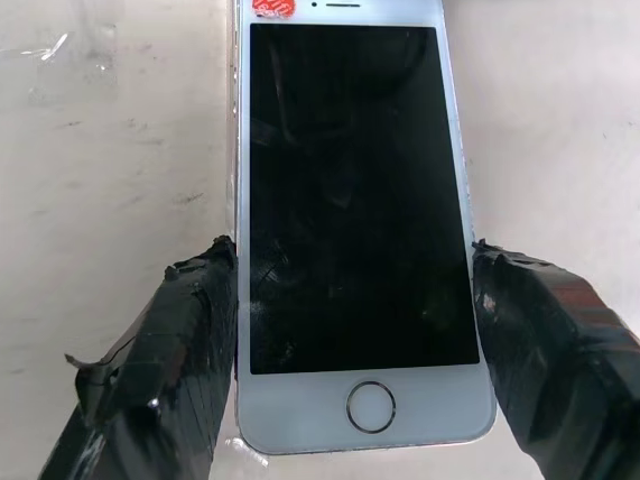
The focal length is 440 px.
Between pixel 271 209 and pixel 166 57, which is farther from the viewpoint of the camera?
pixel 166 57

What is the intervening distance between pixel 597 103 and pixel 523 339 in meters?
0.110

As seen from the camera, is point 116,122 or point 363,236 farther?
point 116,122

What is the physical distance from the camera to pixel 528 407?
0.243 feet

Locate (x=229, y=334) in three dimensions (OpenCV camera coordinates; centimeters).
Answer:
(-1.8, 1.9, 8.7)

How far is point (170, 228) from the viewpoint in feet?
0.410

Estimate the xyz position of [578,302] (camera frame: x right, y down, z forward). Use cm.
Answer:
(4.0, 0.9, 6.8)

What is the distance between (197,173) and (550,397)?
4.05 inches

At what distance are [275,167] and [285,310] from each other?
0.033 meters

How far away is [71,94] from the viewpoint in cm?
12.9

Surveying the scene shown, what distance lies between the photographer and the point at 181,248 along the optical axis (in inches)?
4.90

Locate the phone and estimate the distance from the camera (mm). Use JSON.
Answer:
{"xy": [355, 201], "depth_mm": 102}

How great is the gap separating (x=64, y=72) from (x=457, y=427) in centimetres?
14.4

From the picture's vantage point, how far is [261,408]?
0.296 feet

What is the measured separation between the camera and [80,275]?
120mm

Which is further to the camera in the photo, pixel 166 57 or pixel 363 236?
pixel 166 57

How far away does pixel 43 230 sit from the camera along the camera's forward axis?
121mm

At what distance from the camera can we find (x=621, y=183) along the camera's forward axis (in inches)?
5.56
